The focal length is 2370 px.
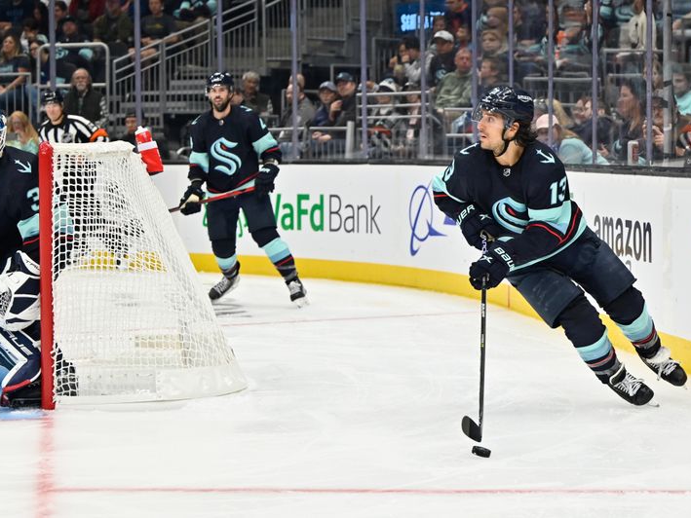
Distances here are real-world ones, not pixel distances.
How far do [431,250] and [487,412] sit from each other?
635cm

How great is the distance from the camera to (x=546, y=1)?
523 inches

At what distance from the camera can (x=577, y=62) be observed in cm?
1250

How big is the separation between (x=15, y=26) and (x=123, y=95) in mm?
4097

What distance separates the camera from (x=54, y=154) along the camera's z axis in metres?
7.93

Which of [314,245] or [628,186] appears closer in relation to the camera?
[628,186]

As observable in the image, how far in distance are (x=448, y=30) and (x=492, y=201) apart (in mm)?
7226

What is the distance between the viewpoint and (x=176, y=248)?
27.6ft

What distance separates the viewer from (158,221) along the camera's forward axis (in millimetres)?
8429

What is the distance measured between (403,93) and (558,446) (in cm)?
869

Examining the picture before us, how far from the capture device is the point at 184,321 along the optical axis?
27.2ft

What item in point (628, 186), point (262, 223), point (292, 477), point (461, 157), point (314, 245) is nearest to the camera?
point (292, 477)

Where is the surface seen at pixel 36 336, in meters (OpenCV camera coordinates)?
(-1.07, 0.27, 8.20)

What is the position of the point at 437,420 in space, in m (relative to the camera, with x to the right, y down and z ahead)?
(0.30, 0.53, 7.76)

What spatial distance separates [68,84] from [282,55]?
1.64 meters

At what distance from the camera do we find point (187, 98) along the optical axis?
1844cm

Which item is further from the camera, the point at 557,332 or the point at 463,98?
the point at 463,98

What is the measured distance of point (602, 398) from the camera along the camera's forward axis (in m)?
8.37

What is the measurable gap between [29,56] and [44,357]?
11.9m

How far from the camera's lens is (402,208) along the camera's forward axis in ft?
48.7

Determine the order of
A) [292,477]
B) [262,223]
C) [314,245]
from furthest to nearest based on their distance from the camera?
[314,245]
[262,223]
[292,477]

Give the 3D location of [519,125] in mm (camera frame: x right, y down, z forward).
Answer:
(556, -427, 7543)

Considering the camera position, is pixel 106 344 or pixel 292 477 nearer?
pixel 292 477
